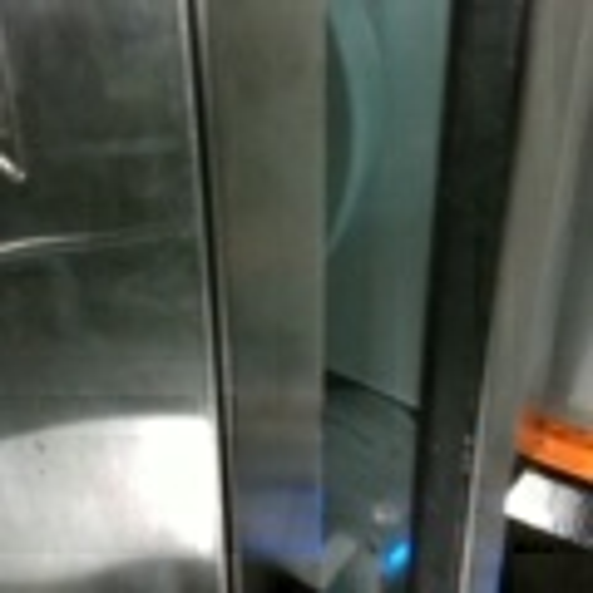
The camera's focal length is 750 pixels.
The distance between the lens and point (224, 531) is 15.3 cm.
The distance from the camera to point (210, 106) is 11.5 cm.
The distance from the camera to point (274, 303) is 14.2 cm.
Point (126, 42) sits 11.5 cm from the camera.
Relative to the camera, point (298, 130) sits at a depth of 13.2 cm.
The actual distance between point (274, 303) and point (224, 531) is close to 4.9 cm.
